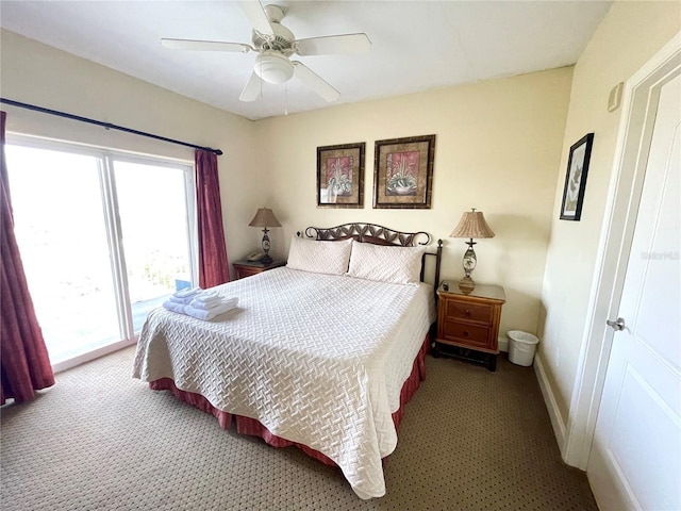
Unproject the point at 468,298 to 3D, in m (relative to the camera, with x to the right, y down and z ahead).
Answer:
(1.15, 0.39, 2.38)

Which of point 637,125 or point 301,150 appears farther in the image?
point 301,150

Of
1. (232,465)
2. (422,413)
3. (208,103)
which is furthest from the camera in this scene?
(208,103)

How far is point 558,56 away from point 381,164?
5.37ft

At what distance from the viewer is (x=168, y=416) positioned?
1863mm

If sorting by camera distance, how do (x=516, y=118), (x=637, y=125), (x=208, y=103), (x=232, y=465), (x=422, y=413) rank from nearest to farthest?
(x=637, y=125), (x=232, y=465), (x=422, y=413), (x=516, y=118), (x=208, y=103)

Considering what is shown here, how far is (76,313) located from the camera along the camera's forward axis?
2.51 meters

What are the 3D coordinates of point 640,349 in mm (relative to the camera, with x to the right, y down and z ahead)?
(1282, 403, 1136)

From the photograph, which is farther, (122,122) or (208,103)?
(208,103)

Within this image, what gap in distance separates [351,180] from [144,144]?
215 centimetres

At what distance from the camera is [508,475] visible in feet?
4.80

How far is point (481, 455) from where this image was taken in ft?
5.21

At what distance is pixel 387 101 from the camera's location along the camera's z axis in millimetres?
2902

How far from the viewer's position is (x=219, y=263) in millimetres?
3336

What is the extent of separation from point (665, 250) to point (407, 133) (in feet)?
7.57

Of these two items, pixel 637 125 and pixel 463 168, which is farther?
pixel 463 168

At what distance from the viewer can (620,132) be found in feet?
4.21

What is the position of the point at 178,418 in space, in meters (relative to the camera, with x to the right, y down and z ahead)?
(-1.13, 1.14, 1.85)

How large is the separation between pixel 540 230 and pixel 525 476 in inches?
77.2

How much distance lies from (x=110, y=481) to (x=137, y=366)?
767mm

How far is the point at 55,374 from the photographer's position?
2283mm

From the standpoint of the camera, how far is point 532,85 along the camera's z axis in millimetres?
2348

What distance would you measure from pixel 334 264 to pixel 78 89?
2.66 metres
